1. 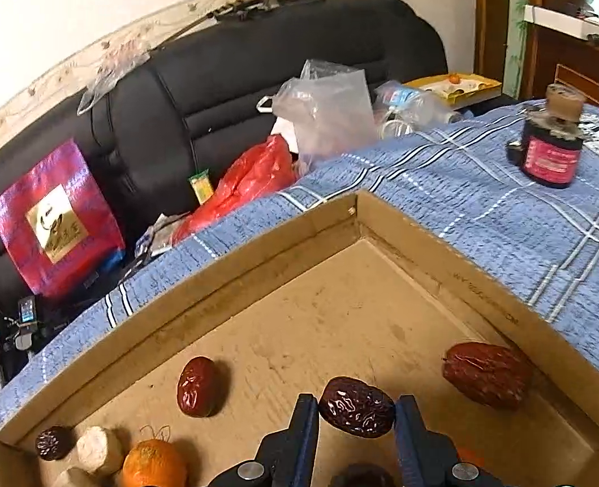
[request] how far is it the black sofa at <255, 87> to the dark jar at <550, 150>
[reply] Roughly 83.6 cm
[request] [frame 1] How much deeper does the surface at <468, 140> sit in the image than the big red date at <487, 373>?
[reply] Roughly 17.2 cm
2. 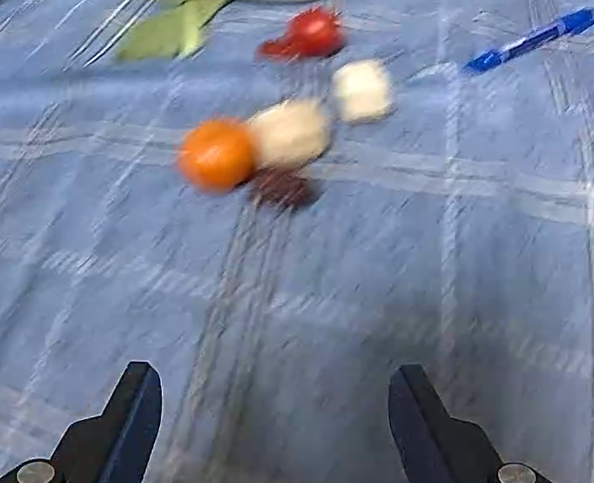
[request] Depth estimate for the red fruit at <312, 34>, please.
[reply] Roughly 28.3 cm
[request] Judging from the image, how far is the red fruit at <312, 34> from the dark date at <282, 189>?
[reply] Roughly 11.8 cm
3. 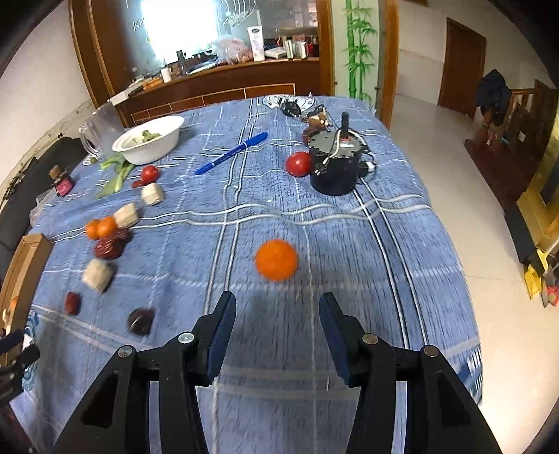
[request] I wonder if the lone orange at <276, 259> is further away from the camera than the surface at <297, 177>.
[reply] No
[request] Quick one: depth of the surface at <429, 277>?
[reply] Roughly 14.5 cm
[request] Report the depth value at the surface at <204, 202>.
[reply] Roughly 24.5 cm
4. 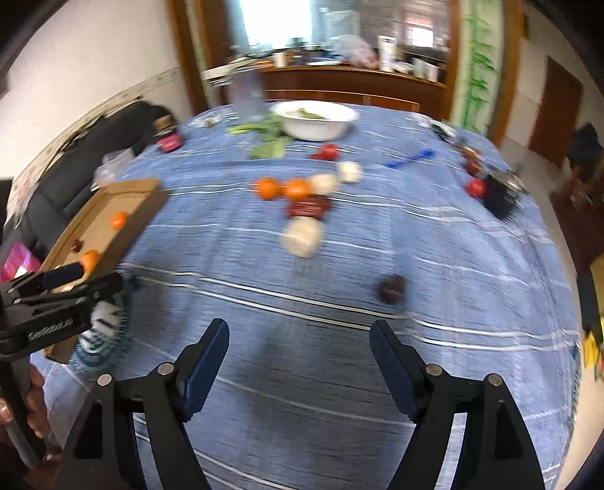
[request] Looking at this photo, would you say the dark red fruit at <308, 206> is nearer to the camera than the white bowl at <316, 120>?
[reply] Yes
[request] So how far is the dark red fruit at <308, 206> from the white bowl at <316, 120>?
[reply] Roughly 17.9 cm
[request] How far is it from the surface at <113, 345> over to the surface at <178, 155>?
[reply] Roughly 41.1 cm
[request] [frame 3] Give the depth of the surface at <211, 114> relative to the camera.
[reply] Roughly 43.5 cm
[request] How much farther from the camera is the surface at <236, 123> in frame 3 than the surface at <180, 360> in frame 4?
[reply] 30.6 cm
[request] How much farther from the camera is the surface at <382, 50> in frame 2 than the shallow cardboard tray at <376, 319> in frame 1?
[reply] 10.7 cm
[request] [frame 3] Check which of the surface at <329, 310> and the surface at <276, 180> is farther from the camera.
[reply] The surface at <276, 180>
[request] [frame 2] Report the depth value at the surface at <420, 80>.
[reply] Roughly 26.9 cm
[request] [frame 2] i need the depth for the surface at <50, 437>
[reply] Roughly 17.1 cm
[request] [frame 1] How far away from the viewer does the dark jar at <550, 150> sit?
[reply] Roughly 22.8 cm
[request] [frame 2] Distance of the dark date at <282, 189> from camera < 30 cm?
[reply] Yes
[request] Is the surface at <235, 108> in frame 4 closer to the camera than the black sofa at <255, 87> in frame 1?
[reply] Yes
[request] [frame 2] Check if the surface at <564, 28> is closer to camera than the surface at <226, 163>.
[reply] No
